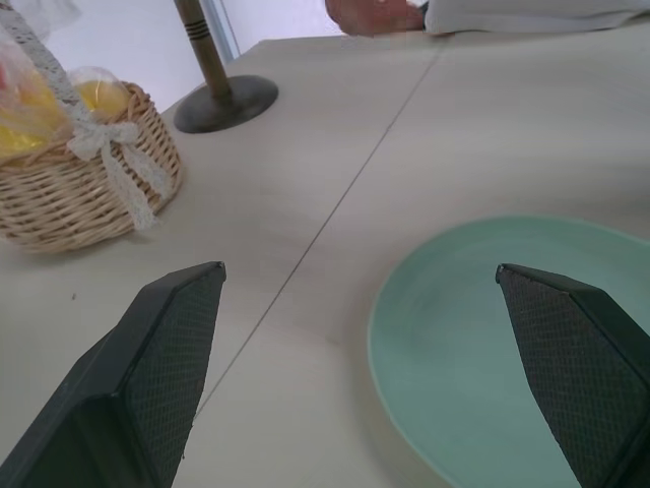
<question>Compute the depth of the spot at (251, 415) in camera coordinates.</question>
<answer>24.8 cm</answer>
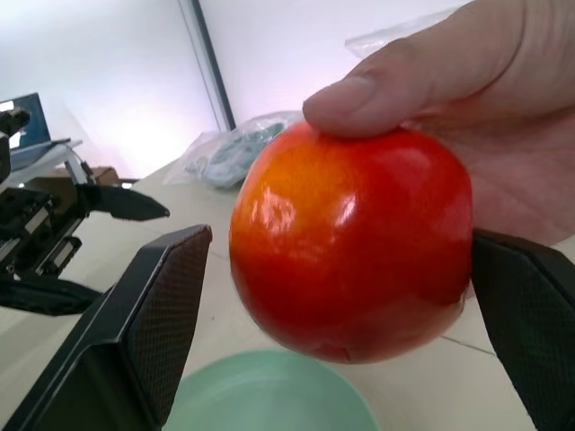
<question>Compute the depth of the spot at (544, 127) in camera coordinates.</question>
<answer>11.7 cm</answer>
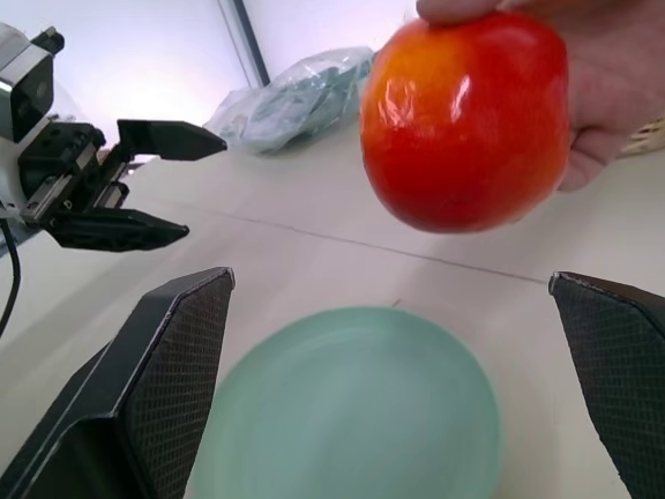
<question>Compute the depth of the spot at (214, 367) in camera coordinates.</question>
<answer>8.8 cm</answer>
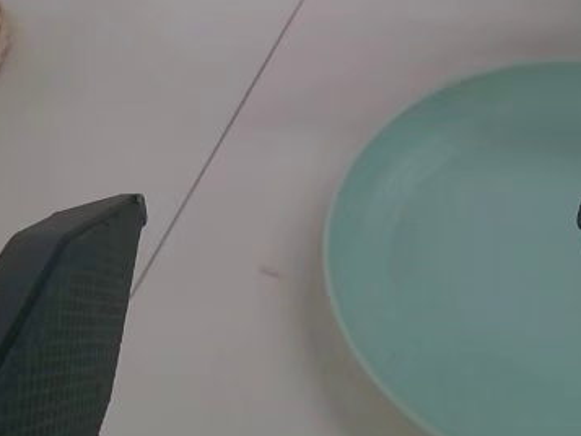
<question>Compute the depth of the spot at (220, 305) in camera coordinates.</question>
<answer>28.3 cm</answer>
